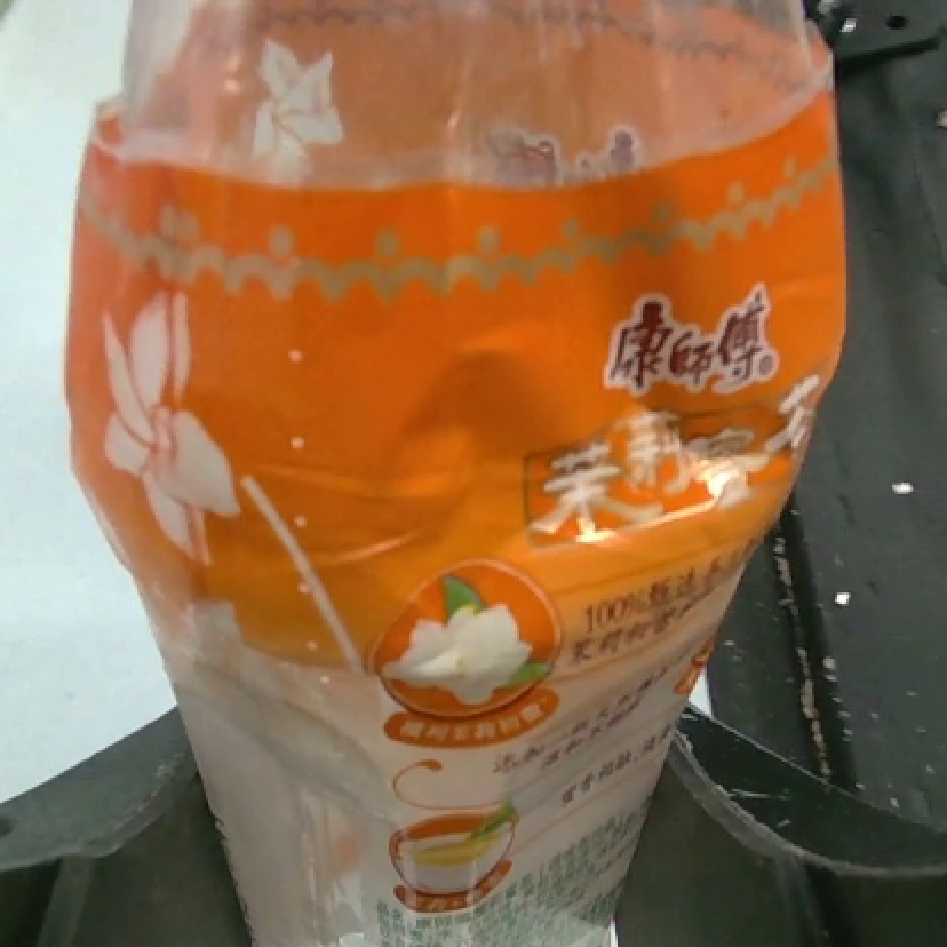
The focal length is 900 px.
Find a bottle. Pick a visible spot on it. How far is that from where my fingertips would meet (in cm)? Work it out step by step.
Where the fingertips would meet: pixel (440, 662), depth ≈ 14.9 cm
Bottle: pixel (456, 319), depth ≈ 5.7 cm
Ahead = object depth − fingertip depth = 5.7 − 14.9 = -9.2 cm
Right of the fingertips ≈ 0.2 cm
Down from the fingertips ≈ -3.3 cm
Straight-line distance = √(ahead² + right² + down²) = √((-9.2)² + 0.2² + (-3.3)²) = 9.8 cm
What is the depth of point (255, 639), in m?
0.071
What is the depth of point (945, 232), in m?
0.279
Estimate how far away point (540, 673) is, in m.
0.070
